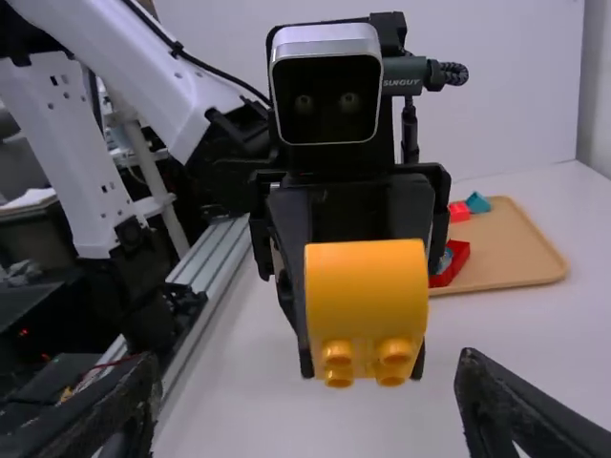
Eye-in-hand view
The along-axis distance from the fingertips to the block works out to 8 mm.
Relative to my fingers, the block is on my right.
